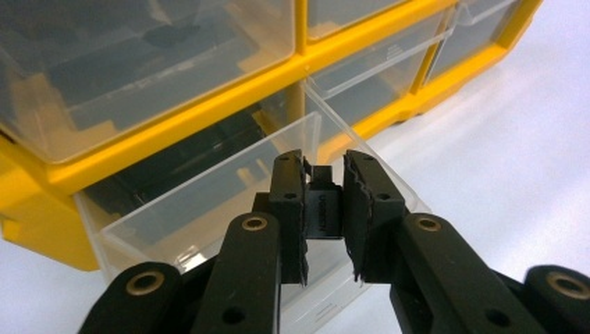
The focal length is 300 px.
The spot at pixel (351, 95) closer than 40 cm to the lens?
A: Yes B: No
A

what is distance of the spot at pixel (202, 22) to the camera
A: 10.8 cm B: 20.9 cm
A

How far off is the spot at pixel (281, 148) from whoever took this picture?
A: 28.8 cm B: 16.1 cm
B

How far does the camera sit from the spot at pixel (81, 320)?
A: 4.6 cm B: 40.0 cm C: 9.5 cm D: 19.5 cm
D

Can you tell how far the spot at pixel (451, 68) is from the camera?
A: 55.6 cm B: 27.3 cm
B

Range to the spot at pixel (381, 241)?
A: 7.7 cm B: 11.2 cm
A

